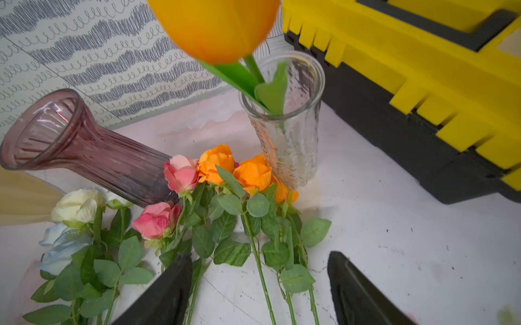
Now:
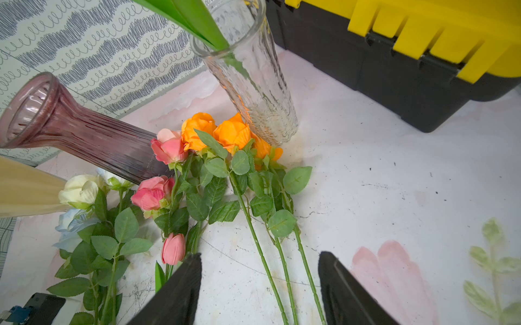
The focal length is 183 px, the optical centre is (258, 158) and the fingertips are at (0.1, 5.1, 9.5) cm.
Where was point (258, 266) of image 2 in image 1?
[264, 319]
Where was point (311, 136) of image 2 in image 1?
[328, 184]
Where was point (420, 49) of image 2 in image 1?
[465, 145]
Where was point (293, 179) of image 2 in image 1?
[310, 231]
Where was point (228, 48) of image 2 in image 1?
[282, 115]
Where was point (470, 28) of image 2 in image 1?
out of view
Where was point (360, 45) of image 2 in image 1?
[396, 117]
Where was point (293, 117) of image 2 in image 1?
[316, 166]
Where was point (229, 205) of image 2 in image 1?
[239, 247]
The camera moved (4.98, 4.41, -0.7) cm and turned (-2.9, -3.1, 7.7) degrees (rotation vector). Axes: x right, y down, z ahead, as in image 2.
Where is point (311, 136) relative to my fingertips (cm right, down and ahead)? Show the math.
Match in image 1: (328, 184)
Lens distortion: small
Corrected for the turn = (328, 184) rotated by (2.9, 3.1, -7.7) degrees = (342, 165)
Disparity in x = 342 - 311 = 31 px
Pixels from centre = 342 - 258 = 84 px
Depth = (focal length * move right - pixels from centre * move ahead) / disparity = (183 * 4.98 - 84 * (-0.7)) / 31 = (911.34 - (-58.8)) / 31 = 970.14 / 31 = 31.3 cm
Right of the camera ~ 9.1 cm
Down from the camera ~ -3.6 cm
Offset = (right, down, depth) - fingertips = (9.1, -3.6, 31.3) - (0.1, 5.1, 9.5) = (9.0, -8.7, 21.8) cm
Is that point where the fingertips would close? no
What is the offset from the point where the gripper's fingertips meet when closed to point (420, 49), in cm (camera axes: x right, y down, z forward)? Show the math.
Match in image 1: (465, 145)
Lens distortion: small
Corrected for the turn = (465, 145) rotated by (2.9, 3.1, -7.7) degrees = (487, 104)
Disparity in x = 487 - 420 = 67 px
Pixels from centre = 487 - 258 = 229 px
Depth = (focal length * move right - pixels from centre * move ahead) / disparity = (183 * 4.98 - 229 * (-0.7)) / 67 = (911.34 - (-160.3)) / 67 = 1071.64 / 67 = 16.0 cm
Right of the camera ~ 14.3 cm
Down from the camera ~ -9.0 cm
Offset = (right, down, depth) - fingertips = (14.3, -9.0, 16.0) - (0.1, 5.1, 9.5) = (14.2, -14.1, 6.5) cm
Is that point where the fingertips would close? no
